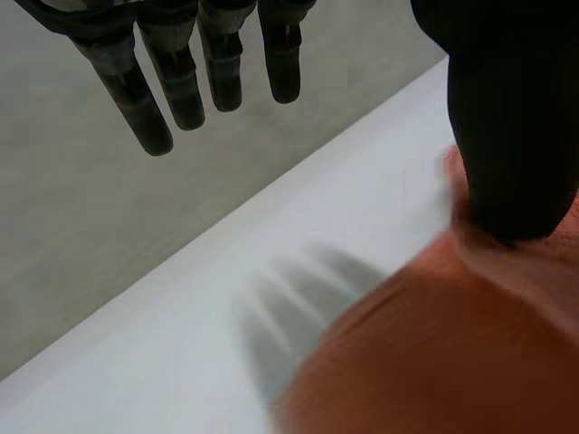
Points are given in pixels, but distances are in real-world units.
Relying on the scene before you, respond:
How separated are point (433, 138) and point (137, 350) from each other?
0.339 meters

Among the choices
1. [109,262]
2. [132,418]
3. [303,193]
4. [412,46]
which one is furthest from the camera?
[412,46]

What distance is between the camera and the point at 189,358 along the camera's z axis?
25.3 cm

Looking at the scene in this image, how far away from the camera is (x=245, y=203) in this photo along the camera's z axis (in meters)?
0.590

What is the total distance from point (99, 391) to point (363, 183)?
0.295 m

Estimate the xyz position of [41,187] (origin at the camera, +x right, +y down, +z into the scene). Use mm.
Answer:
(-351, -46, 496)

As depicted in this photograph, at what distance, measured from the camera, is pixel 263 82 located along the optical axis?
1.924 ft

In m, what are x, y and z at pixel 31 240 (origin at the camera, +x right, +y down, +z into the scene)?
(-0.368, 0.029, 0.500)

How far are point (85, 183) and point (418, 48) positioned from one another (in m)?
0.638

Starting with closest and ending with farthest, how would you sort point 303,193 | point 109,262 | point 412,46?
point 303,193, point 109,262, point 412,46

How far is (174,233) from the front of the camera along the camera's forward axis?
56.9cm

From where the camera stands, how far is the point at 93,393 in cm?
29.0

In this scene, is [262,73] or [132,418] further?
[262,73]

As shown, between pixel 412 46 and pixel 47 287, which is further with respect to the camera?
pixel 412 46

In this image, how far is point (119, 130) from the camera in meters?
0.522

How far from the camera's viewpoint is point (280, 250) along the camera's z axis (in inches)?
12.82

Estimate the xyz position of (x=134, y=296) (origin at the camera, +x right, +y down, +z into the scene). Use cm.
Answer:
(-21.3, 10.4, 48.3)

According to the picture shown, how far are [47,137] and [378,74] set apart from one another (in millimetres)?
554

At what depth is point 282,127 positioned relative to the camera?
2.001ft

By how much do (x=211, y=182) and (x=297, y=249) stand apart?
31.4 centimetres

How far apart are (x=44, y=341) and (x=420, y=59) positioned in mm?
809

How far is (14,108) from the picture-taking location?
473mm
